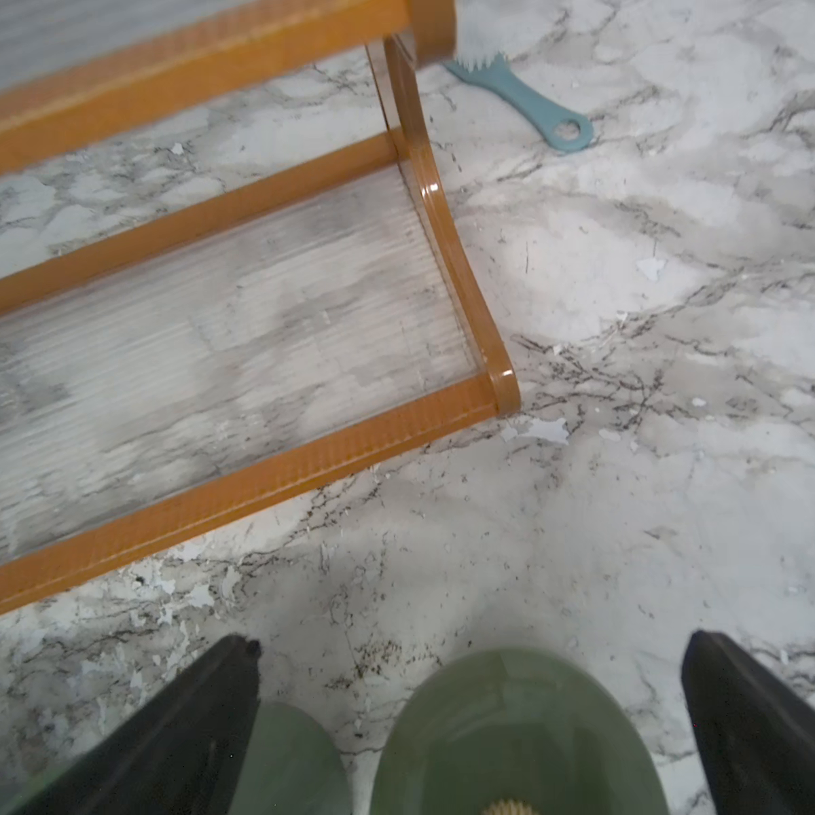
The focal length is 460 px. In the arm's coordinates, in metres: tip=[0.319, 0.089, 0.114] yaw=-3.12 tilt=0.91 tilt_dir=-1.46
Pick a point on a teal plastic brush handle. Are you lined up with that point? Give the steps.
Teal plastic brush handle: pixel (538, 106)
Where the gripper would land, going straight down: (488, 650)
Offset right in the picture ≈ 0.039 m
Offset up in the picture ≈ 0.301 m
Picture right, in the arm's axes = (cos(yaw), sin(yaw)) = (cos(-3.12), sin(-3.12)) = (-1.000, -0.022)
Picture up, in the arm's axes = (-sin(yaw), cos(yaw)) = (0.022, -1.000)
Move = offset right × picture right + offset up × picture up = 0.039 × (-1.000, -0.022) + 0.301 × (0.022, -1.000) = (-0.032, -0.302) m
New position = tip + move = (0.319, 0.089) + (-0.032, -0.302) = (0.287, -0.213) m
Length of the move = √((-0.032)² + (-0.302)²) = 0.304 m
Lined up (within 0.02 m)? 0.304 ≥ 0.02, so no
